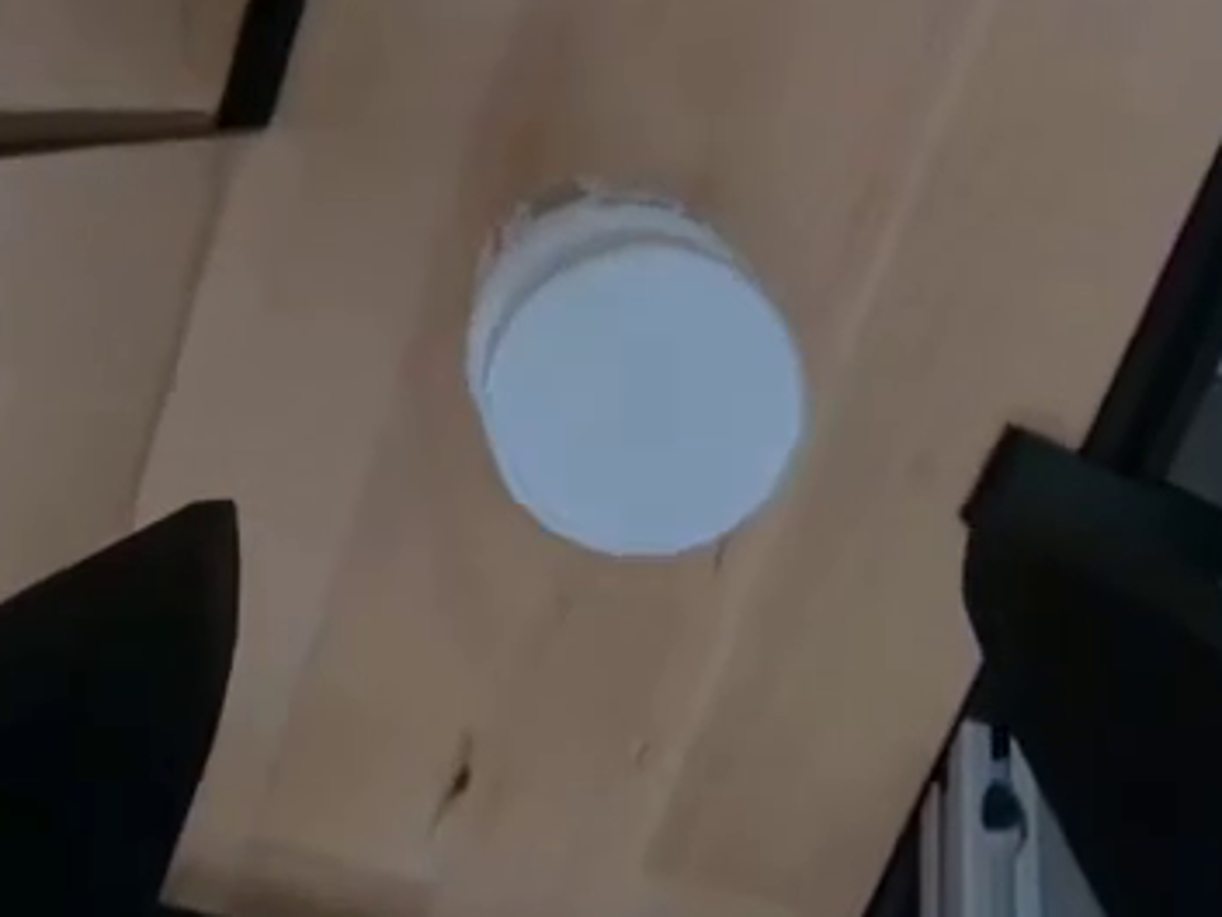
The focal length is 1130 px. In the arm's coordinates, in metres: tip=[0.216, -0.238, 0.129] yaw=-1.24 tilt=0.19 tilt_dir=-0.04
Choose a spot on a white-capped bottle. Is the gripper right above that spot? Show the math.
White-capped bottle: pixel (640, 380)
Spot straight below the gripper: (571, 447)
Gap right in the picture: about 0.010 m
Gap up in the picture: about 0.009 m
Picture right, in the arm's axes = (cos(yaw), sin(yaw)) = (cos(-1.24), sin(-1.24)) = (0.325, -0.946)
Picture up, in the arm's axes = (-sin(yaw), cos(yaw)) = (0.946, 0.325)
Move = gap right * picture right + gap up * picture up = 0.010 * (0.325, -0.946) + 0.009 * (0.946, 0.325) = (0.012, -0.007) m
Target = tip + move = (0.216, -0.238) + (0.012, -0.007) = (0.228, -0.245) m
Length of the move = sqrt(0.012^2 + (-0.007)^2) = 0.014 m
Lined up (within 0.02 m)? 0.014 < 0.02, so yes
